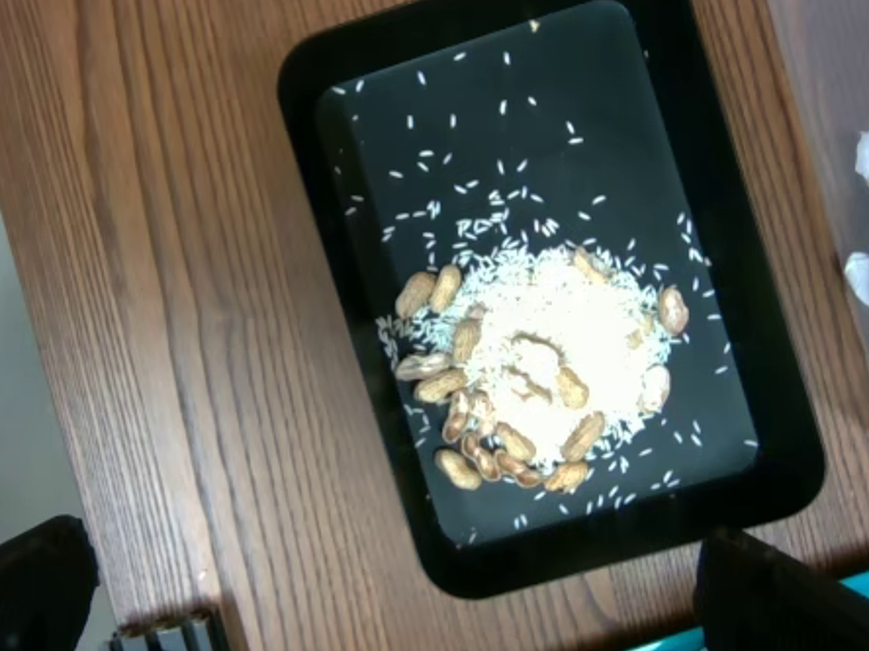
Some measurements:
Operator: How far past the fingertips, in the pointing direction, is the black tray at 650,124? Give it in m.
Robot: 0.257 metres
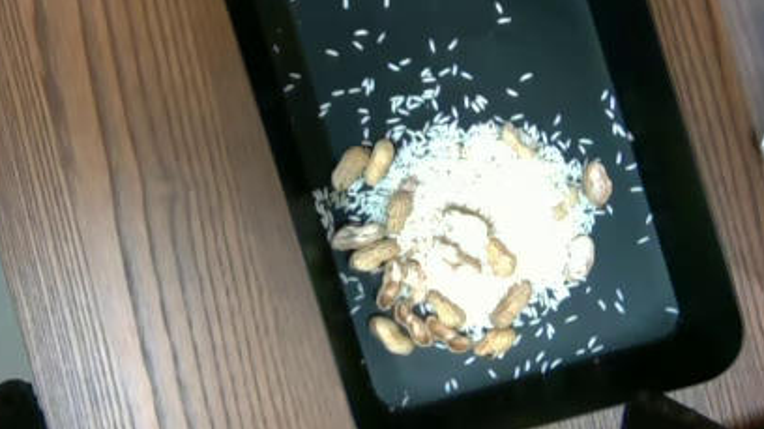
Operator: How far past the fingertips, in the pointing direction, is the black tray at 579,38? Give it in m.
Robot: 0.251 metres
